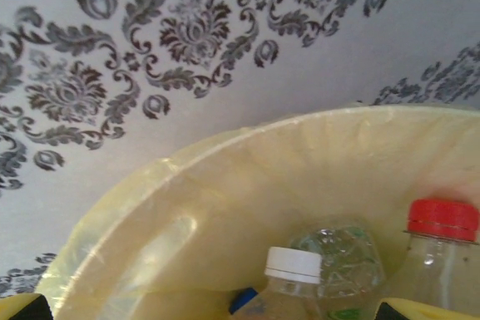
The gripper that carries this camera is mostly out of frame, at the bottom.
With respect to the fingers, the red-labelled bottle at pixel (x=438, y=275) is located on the right.
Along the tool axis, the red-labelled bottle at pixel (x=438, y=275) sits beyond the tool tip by six centimetres.
